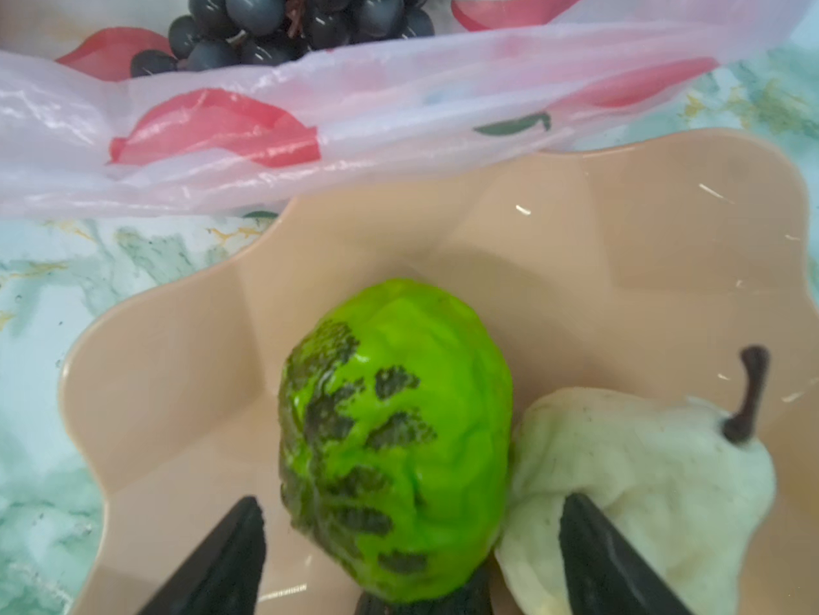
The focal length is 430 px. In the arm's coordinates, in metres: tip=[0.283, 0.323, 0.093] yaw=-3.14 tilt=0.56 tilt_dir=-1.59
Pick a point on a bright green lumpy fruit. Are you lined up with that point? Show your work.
Bright green lumpy fruit: at (399, 432)
Spot straight below the gripper: (402, 521)
Gap right in the picture ≈ -0.001 m
Gap up in the picture ≈ 0.019 m
Picture right, in the arm's axes = (cos(yaw), sin(yaw)) = (cos(-3.14), sin(-3.14)) = (-1.000, -0.002)
Picture up, in the arm's axes = (-sin(yaw), cos(yaw)) = (0.002, -1.000)
Move = gap right × picture right + gap up × picture up = -0.001 × (-1.000, -0.002) + 0.019 × (0.002, -1.000) = (0.001, -0.019) m
New position = tip + move = (0.283, 0.323) + (0.001, -0.019) = (0.284, 0.304) m
Length of the move = √(0.001² + (-0.019)²) = 0.019 m
Lined up (within 0.02 m)? 0.019 < 0.02, so yes
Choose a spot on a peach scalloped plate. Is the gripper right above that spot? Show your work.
Peach scalloped plate: at (628, 243)
Spot straight below the gripper: (402, 521)
Gap right in the picture ≈ 0.072 m
Gap up in the picture ≈ 0.064 m
Picture right, in the arm's axes = (cos(yaw), sin(yaw)) = (cos(-3.14), sin(-3.14)) = (-1.000, -0.002)
Picture up, in the arm's axes = (-sin(yaw), cos(yaw)) = (0.002, -1.000)
Move = gap right × picture right + gap up × picture up = 0.072 × (-1.000, -0.002) + 0.064 × (0.002, -1.000) = (-0.072, -0.064) m
New position = tip + move = (0.283, 0.323) + (-0.072, -0.064) = (0.211, 0.259) m
Length of the move = √((-0.072)² + (-0.064)²) = 0.096 m
Lined up (within 0.02 m)? 0.096 ≥ 0.02, so no
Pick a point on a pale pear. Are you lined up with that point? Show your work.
Pale pear: at (647, 478)
Spot straight below the gripper: (402, 521)
Gap right in the picture ≈ 0.056 m
Gap up in the picture ≈ 0.008 m
Picture right, in the arm's axes = (cos(yaw), sin(yaw)) = (cos(-3.14), sin(-3.14)) = (-1.000, -0.002)
Picture up, in the arm's axes = (-sin(yaw), cos(yaw)) = (0.002, -1.000)
Move = gap right × picture right + gap up × picture up = 0.056 × (-1.000, -0.002) + 0.008 × (0.002, -1.000) = (-0.056, -0.008) m
New position = tip + move = (0.283, 0.323) + (-0.056, -0.008) = (0.227, 0.315) m
Length of the move = √((-0.056)² + (-0.008)²) = 0.057 m
Lined up (within 0.02 m)? 0.057 ≥ 0.02, so no
